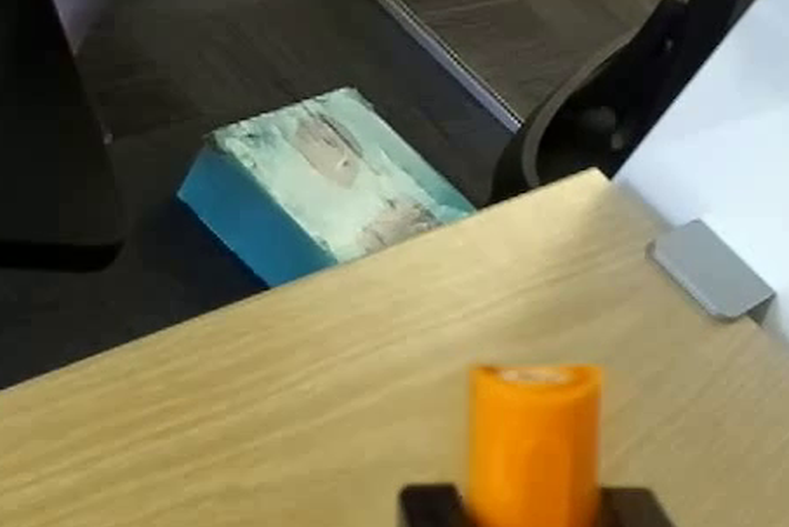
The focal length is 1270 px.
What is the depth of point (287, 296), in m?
0.51
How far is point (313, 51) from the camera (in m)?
2.20
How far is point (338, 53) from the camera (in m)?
2.23
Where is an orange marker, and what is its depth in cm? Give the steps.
Pixel: (537, 400)
Opposite edges: (469, 512), (594, 514)
Apparent span = √((594 − 469)² + (514 − 512)²) = 125 px
Physical span ≈ 1.6 cm
Depth = focal length × physical span ÷ apparent span = 1270 × 1.6 ÷ 125 = 16.3 cm
